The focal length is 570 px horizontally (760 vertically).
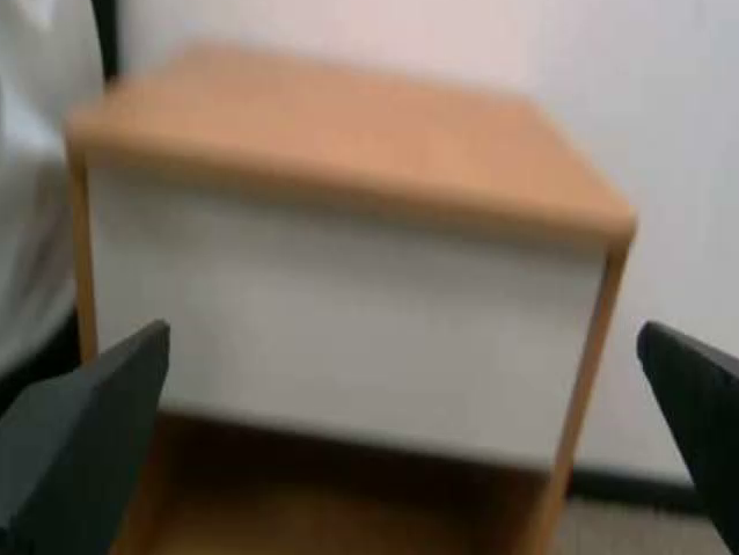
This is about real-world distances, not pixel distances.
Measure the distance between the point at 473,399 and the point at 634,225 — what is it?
0.143 m

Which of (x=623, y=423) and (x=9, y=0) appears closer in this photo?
(x=9, y=0)

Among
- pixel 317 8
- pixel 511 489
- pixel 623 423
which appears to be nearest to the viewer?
pixel 511 489

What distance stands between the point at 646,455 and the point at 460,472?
0.306 m

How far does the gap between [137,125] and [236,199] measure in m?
0.077

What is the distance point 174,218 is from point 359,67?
0.348 meters

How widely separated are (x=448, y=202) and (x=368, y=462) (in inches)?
17.41

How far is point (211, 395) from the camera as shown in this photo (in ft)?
1.407

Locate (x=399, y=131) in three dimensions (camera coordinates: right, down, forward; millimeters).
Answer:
(24, -89, 468)

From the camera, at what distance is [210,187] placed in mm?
376

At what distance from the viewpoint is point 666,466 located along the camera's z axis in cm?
84.1

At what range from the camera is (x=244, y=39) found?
0.670 m

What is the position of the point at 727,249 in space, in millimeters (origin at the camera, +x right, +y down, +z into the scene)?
(459, -26, 735)

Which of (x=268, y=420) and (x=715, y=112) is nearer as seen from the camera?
(x=268, y=420)

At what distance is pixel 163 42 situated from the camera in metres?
0.671

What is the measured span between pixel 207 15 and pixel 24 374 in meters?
0.374

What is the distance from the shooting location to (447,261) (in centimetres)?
39.1

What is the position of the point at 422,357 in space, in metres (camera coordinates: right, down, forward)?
(0.038, 0.044, 0.416)

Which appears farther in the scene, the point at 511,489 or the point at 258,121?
the point at 511,489

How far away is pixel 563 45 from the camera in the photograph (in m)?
0.668

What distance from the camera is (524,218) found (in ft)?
1.191

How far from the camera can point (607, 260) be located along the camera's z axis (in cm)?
39.2

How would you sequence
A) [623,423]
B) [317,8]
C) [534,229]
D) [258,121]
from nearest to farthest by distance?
[534,229] < [258,121] < [317,8] < [623,423]
